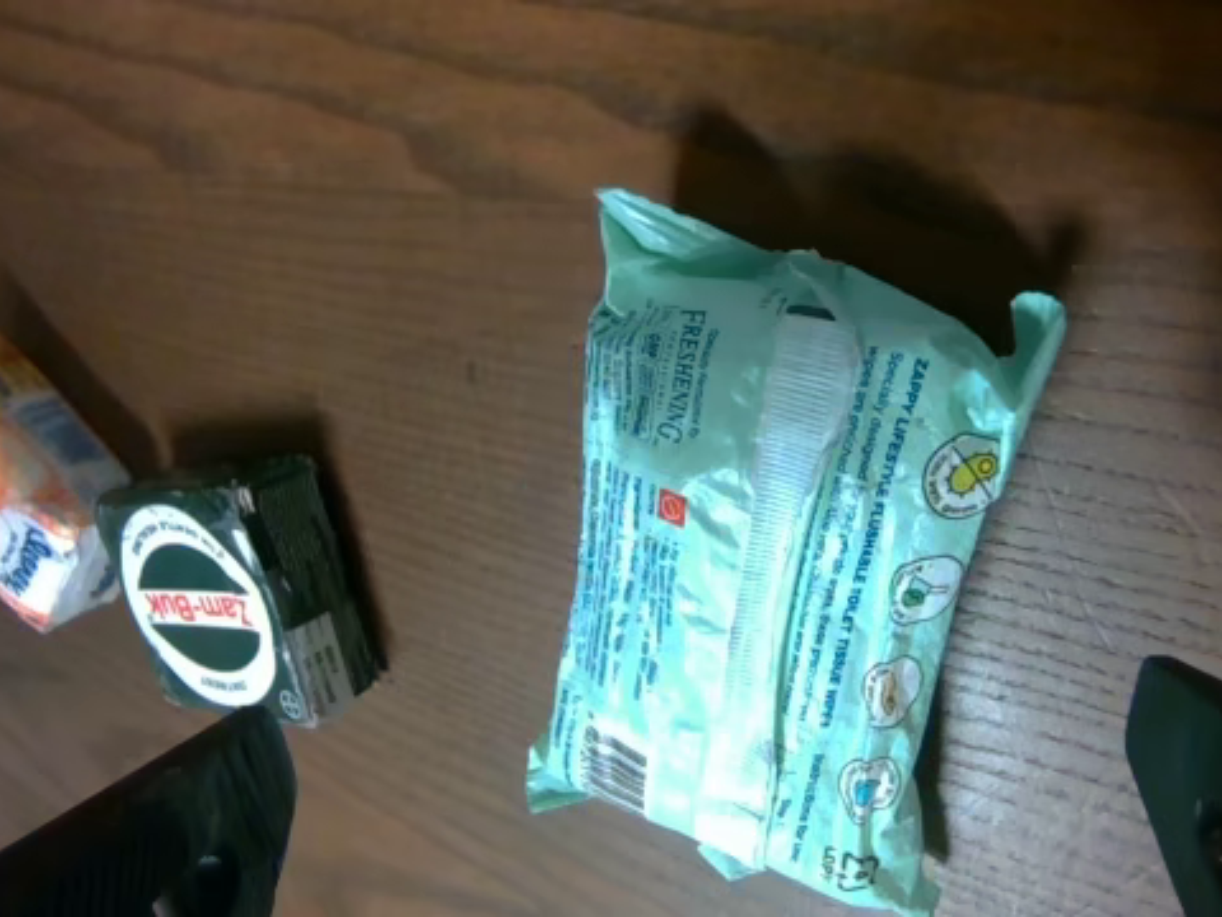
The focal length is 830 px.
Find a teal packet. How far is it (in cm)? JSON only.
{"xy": [805, 411], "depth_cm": 11.3}
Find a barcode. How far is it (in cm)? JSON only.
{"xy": [614, 765], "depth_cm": 14.6}
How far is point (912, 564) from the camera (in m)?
0.114
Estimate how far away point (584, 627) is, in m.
0.144
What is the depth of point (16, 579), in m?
0.230
